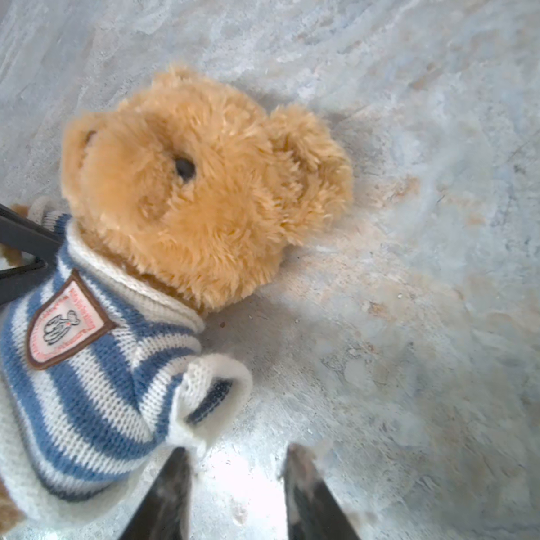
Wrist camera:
> Where does the teddy bear sit, left or right, with respect to the gripper?
Left
> Where does the blue-and-white striped knitted sweater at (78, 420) sit, left or right, with respect to the gripper?
Left
> The teddy bear — depth?
12.9 centimetres
